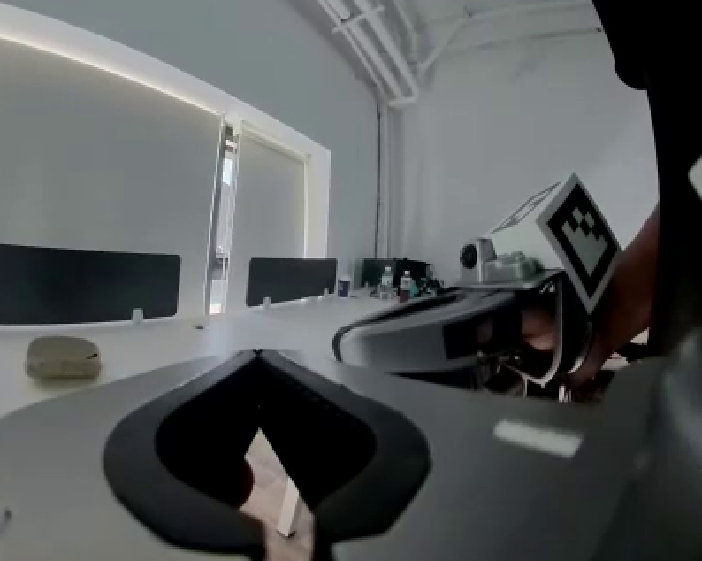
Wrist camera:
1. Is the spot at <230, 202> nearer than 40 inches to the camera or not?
No
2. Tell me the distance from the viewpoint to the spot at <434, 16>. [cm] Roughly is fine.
251 centimetres
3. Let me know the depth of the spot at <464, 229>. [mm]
3069 millimetres
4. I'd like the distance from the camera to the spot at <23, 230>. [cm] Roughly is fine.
44 centimetres
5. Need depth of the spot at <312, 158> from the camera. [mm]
1915 millimetres
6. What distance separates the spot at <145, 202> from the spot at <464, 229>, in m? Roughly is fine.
3.09 metres
